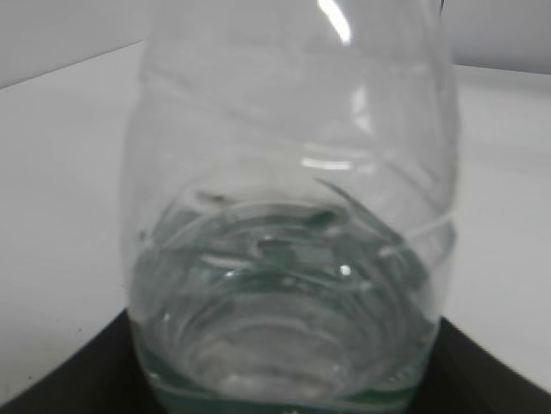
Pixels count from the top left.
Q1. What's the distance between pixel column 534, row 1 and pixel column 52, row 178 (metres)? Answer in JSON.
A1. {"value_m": 0.557}

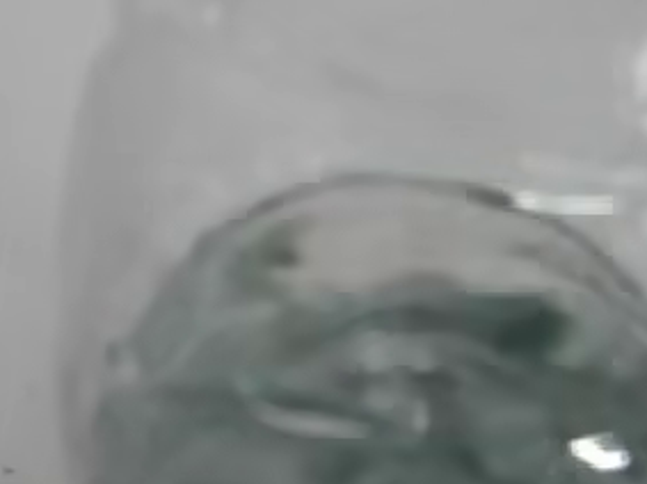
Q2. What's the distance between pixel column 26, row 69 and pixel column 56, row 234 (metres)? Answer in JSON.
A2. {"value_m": 0.089}

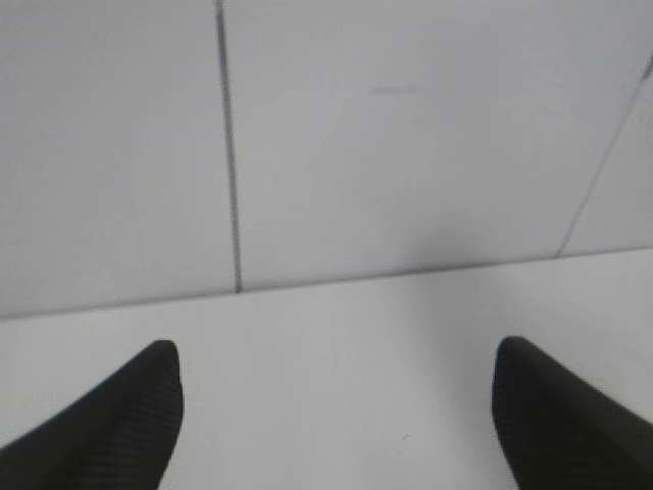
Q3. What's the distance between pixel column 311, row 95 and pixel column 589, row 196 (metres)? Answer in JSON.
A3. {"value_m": 0.357}

